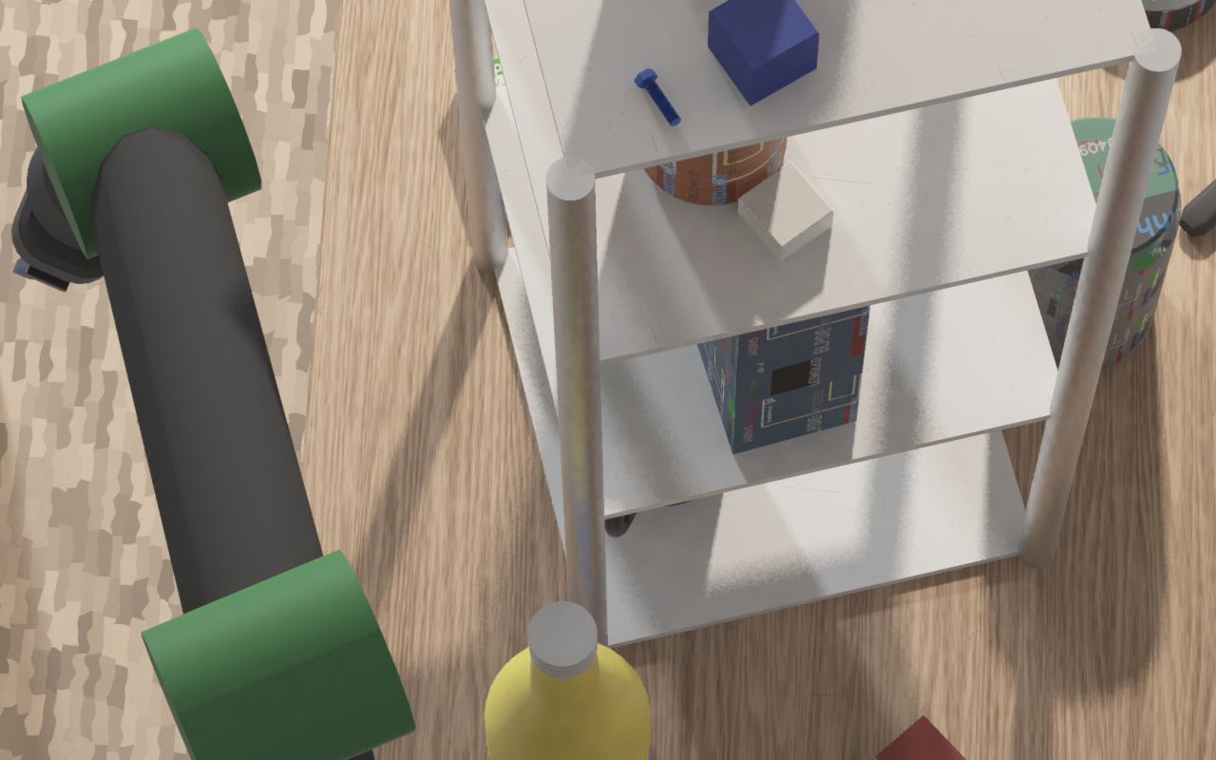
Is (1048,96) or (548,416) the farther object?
(548,416)

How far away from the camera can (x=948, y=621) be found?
2.145 m

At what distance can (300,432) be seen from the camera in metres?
3.040

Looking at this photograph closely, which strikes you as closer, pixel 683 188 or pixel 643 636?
pixel 683 188

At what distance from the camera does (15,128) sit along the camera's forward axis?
3135 mm

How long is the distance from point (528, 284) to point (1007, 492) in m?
0.306

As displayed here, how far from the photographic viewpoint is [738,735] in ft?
6.966

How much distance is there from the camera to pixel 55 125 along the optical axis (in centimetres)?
178.4

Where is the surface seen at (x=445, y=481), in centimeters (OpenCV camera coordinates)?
(-8.4, 5.2, 217.7)

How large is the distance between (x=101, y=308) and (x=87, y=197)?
1.304m

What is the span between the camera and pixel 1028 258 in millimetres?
1811

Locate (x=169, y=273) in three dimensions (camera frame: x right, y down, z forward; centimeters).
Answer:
(-17.9, -4.4, 172.1)

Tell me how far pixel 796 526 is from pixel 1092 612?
157 millimetres

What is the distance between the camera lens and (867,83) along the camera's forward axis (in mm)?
1637

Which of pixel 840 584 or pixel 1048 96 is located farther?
pixel 840 584

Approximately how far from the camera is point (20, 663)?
9.758ft

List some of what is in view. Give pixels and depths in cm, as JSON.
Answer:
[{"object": "block", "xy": [762, 45], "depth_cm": 160.9}]

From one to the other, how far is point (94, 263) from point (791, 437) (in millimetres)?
334
